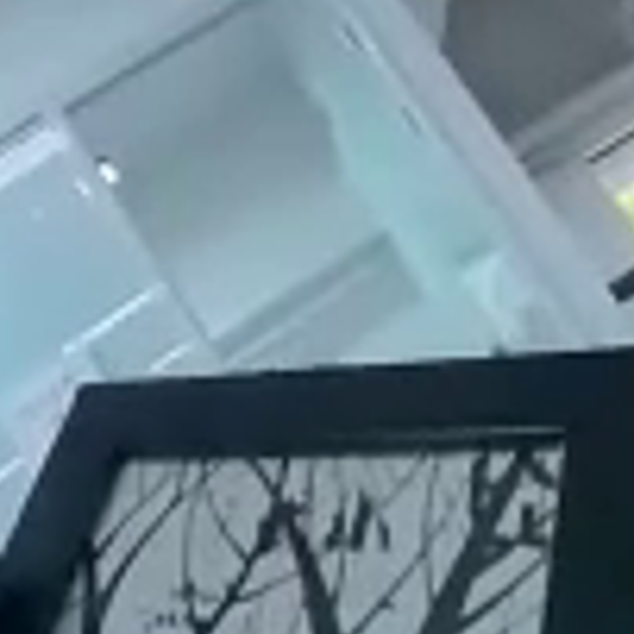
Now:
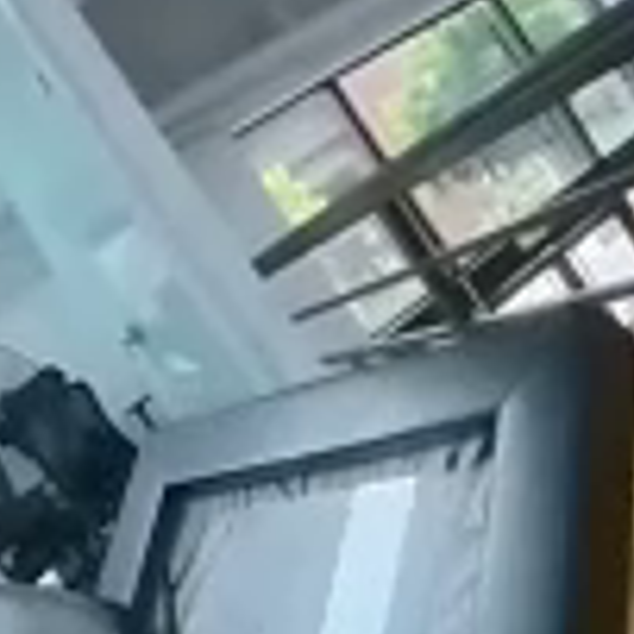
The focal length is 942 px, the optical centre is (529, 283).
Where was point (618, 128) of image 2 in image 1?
out of view
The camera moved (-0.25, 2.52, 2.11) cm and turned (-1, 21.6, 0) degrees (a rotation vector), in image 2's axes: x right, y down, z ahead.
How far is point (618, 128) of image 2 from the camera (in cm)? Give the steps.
Match in image 1: out of view, so can't triangulate
Depth by eye ≈ 654.7 cm
